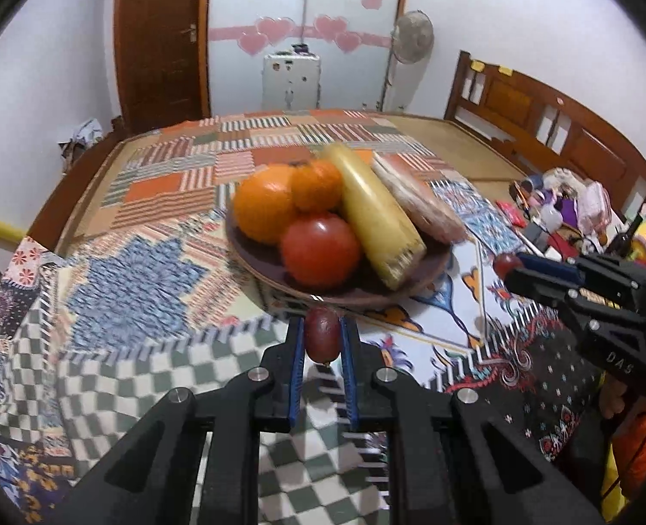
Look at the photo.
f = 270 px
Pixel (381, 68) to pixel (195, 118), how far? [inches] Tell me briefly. The segment joining pixel (381, 68) and pixel (195, 118) has a length of 69.6 in.
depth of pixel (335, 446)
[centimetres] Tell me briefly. From the viewpoint of this photo, pixel (335, 446) is 11.7 cm away.
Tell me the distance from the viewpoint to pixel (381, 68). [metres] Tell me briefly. Seen from the camera, pixel (381, 68) lies at a depth of 1.739 m.
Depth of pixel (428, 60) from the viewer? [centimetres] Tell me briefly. From the lens, pixel (428, 60) is about 139.9 cm away.
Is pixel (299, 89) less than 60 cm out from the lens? no
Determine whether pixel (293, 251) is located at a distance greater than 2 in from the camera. yes
